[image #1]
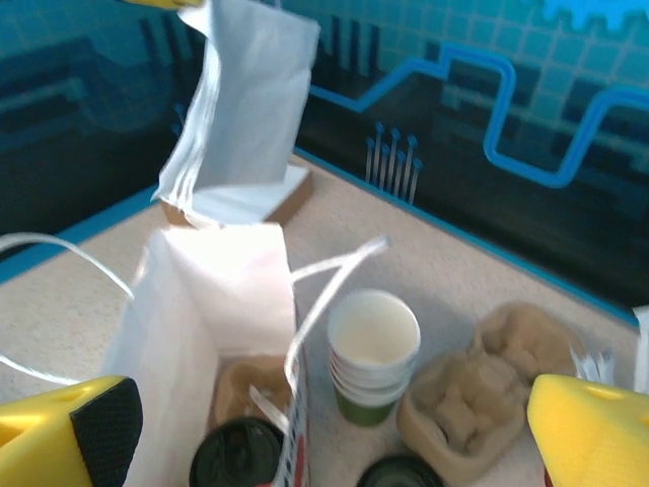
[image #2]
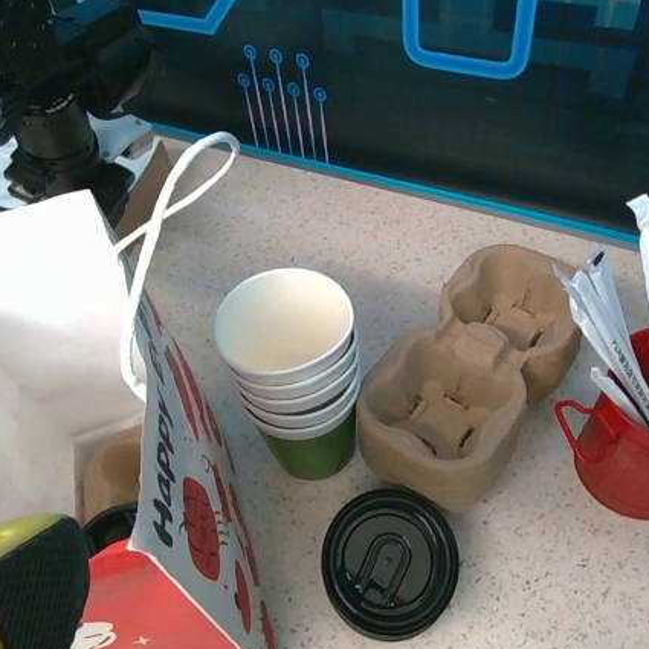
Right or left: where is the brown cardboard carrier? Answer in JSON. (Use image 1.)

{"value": "right"}

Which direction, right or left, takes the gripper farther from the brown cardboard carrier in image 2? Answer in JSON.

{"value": "left"}

